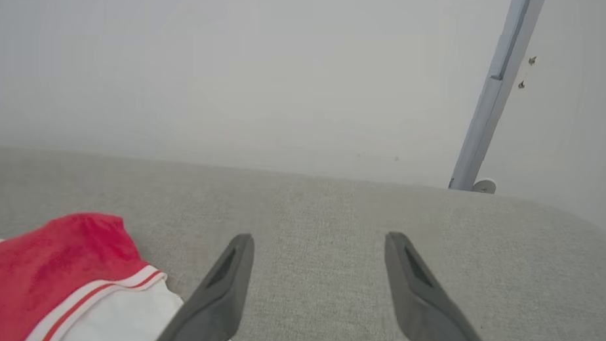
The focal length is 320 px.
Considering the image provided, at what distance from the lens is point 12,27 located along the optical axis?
517 millimetres

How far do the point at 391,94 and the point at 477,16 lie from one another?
150 millimetres

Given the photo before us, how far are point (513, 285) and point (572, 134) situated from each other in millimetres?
423

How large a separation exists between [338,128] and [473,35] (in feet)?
0.768

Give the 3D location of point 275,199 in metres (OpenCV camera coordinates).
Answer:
(-0.029, 0.032, 0.354)

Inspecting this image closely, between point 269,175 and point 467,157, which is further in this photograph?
point 467,157

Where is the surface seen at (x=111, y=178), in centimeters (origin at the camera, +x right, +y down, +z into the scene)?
(-22.3, 1.0, 38.2)

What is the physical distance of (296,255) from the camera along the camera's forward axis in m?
0.282

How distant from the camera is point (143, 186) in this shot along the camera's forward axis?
0.368 m

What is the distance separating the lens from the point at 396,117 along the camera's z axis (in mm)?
526

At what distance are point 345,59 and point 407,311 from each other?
17.83 inches

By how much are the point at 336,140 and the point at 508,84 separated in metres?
0.282

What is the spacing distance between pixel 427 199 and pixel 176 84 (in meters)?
0.422

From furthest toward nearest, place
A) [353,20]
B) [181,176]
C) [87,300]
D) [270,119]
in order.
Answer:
[270,119]
[353,20]
[181,176]
[87,300]

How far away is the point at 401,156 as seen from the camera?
1.849ft

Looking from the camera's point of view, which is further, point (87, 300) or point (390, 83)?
point (390, 83)

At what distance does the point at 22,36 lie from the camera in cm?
52.3

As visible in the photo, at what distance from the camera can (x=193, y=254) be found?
0.915 feet

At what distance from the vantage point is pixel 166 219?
1.044ft

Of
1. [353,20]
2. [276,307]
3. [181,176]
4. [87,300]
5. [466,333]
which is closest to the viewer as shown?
[466,333]

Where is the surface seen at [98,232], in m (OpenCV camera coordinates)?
(-0.147, 0.045, 0.235)

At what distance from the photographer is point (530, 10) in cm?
44.5

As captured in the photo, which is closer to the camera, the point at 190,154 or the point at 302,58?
the point at 302,58
